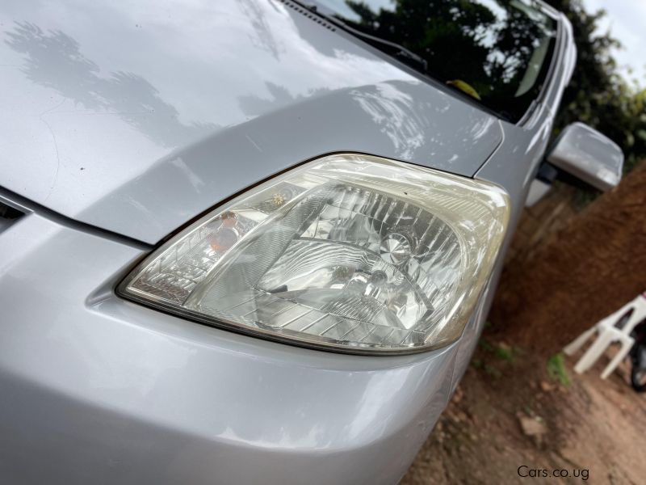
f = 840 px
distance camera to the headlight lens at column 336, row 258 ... 98 cm.
